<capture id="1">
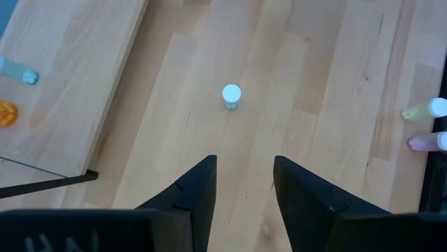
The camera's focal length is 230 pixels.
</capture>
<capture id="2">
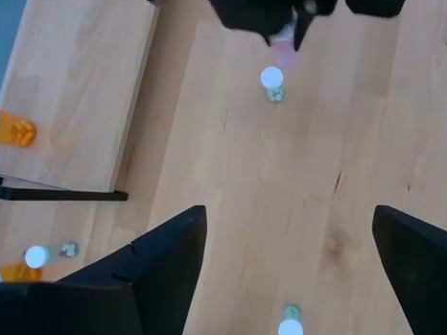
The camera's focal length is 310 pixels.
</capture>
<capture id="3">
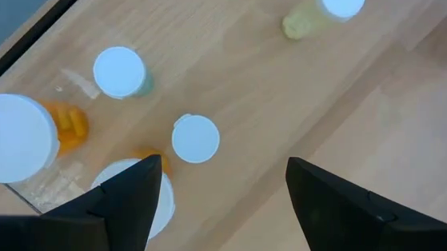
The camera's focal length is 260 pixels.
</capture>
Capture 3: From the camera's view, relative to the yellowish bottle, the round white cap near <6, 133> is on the left.
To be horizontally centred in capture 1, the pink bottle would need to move left.
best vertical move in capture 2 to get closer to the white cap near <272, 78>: up
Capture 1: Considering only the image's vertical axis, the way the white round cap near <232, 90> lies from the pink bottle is up.
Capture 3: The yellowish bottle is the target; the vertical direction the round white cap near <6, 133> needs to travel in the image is up.
